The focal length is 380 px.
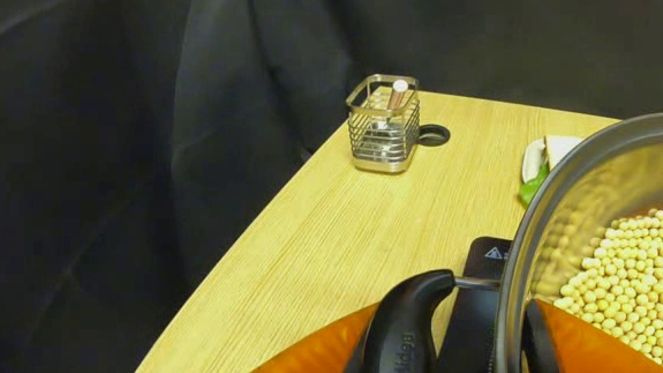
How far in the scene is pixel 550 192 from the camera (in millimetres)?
136

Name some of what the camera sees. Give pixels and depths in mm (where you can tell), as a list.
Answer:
- wire basket [383, 124]
- steel pot [633, 142]: 143 mm
- black side handle [404, 366]: 98 mm
- black induction cooktop [474, 298]

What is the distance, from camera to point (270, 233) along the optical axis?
391 mm

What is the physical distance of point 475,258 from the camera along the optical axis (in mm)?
276

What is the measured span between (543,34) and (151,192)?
0.727 metres

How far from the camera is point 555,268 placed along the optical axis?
158 millimetres

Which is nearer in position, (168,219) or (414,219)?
(414,219)

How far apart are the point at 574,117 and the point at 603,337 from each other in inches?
22.26

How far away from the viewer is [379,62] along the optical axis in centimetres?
66.8

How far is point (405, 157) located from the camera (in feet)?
1.402

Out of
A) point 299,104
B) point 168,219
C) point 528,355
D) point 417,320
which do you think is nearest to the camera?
point 528,355

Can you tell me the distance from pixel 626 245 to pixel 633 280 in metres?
0.027

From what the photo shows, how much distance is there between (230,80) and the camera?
2.114ft

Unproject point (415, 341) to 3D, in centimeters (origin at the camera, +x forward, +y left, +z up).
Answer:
(10.8, -2.3, -5.8)

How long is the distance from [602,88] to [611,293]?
0.514 metres

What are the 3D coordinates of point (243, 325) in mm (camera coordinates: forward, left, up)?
(303, 87, -140)

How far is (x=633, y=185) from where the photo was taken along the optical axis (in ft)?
0.530

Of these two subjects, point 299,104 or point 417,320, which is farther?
point 299,104
